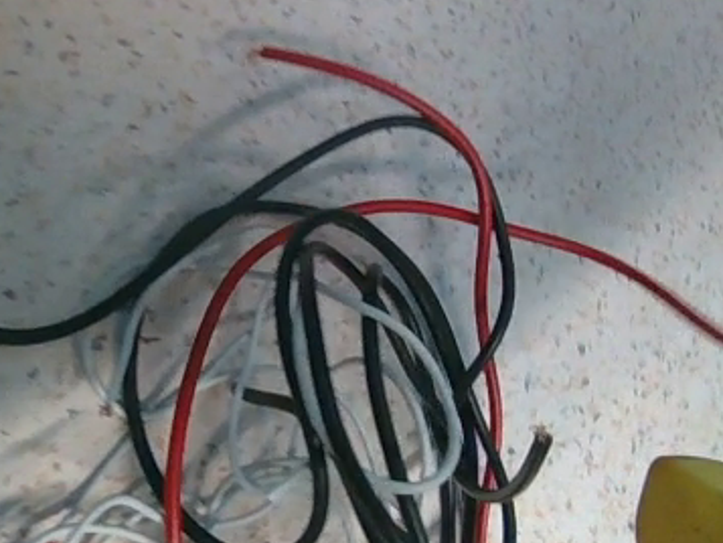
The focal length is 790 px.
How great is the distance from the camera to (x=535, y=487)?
0.241m

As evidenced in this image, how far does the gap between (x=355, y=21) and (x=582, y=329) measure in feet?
0.402

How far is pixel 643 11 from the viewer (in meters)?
0.319

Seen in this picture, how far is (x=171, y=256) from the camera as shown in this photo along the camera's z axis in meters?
0.174

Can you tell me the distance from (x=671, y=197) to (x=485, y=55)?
10.3 centimetres

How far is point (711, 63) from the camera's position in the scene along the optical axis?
34.6cm

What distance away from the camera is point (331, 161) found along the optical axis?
0.209m

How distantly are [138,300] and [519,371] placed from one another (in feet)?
0.401

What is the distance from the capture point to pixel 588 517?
0.253 meters

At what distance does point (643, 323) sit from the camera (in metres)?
0.286

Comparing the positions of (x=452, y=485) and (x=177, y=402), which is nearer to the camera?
(x=177, y=402)

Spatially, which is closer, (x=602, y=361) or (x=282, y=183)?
(x=282, y=183)

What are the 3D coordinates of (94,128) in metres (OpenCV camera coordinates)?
(-0.059, -0.032, 0.168)

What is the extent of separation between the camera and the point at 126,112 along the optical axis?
0.174m

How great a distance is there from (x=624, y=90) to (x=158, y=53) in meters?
0.191

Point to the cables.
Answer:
[318,392]

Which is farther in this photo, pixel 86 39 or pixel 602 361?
pixel 602 361

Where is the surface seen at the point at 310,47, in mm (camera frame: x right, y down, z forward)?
(-14, -61, 210)
